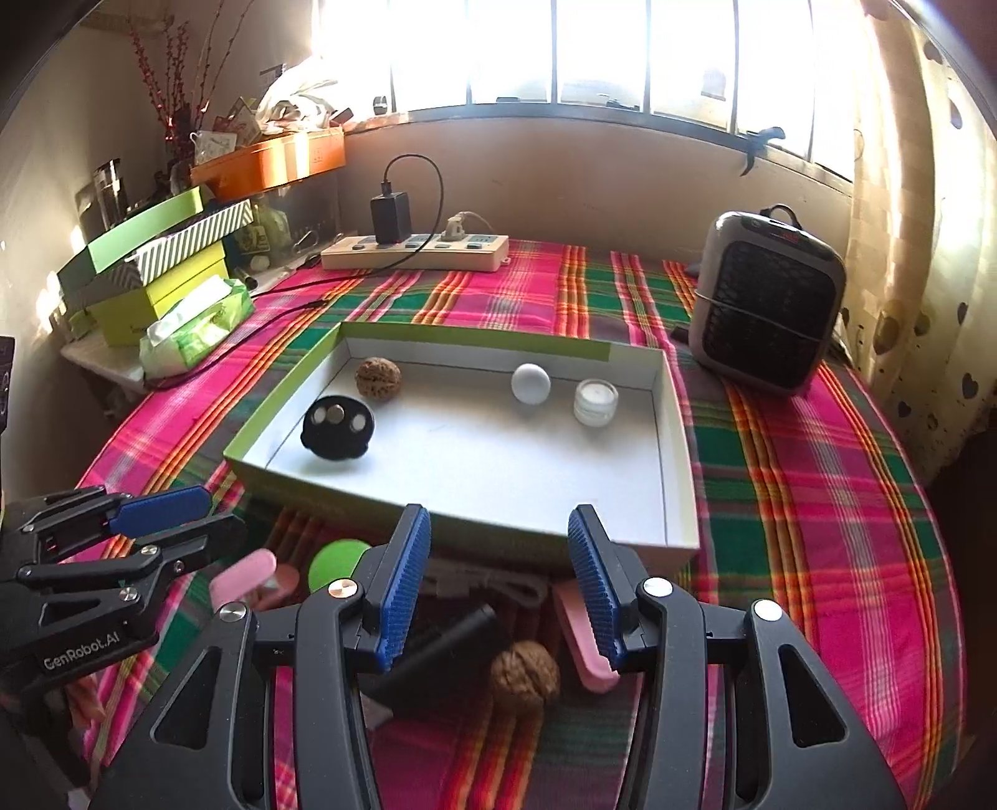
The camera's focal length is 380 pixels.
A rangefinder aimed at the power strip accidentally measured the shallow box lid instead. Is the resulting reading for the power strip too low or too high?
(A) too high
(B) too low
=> (B)
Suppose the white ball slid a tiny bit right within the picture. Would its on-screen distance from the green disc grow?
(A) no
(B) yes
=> (B)
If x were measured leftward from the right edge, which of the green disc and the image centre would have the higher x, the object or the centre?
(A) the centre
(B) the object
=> (B)
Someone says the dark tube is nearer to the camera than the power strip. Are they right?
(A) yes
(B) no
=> (A)
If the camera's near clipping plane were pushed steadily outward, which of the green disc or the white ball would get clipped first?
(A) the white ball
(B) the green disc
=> (B)
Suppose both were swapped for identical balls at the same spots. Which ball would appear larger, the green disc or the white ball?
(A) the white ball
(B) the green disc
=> (B)
